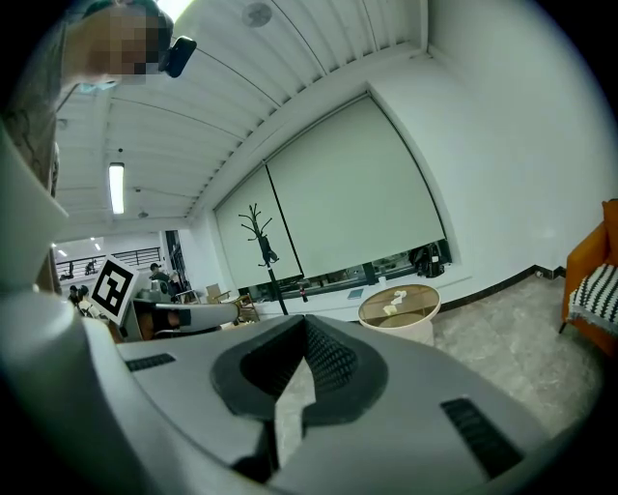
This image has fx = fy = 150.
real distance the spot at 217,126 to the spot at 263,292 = 9.9 feet
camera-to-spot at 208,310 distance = 0.5 feet
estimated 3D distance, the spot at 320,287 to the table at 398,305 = 4.6 feet
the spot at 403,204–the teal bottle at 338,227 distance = not in view
